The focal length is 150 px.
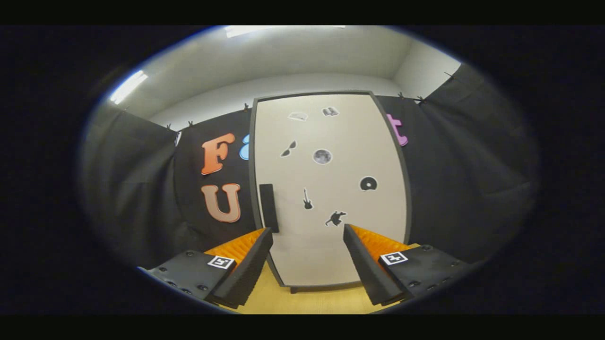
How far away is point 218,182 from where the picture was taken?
976 mm

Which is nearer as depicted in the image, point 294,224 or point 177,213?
point 294,224

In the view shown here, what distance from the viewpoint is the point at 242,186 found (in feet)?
3.115

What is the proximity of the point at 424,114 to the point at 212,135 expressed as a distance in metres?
1.800

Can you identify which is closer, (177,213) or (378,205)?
(378,205)

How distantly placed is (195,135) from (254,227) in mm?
1058

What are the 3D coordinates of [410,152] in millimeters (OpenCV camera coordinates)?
(731, -188, 895)

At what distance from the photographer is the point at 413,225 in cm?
80.7

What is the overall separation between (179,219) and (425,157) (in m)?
1.959

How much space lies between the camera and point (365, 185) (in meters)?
0.398

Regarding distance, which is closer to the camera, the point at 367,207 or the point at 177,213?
the point at 367,207

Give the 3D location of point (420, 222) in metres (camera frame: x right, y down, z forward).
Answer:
(0.781, 0.360, 0.799)

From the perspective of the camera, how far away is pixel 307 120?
447 millimetres

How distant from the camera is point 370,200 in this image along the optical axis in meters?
0.391

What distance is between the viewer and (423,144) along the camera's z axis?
2.921 feet

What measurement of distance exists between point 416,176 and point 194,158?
1684 mm

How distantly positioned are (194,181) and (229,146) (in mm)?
436

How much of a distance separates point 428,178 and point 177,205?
1.942 metres

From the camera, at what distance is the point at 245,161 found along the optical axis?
98.5cm

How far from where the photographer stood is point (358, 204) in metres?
0.393

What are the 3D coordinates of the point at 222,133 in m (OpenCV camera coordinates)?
(-0.670, -0.393, 1.067)
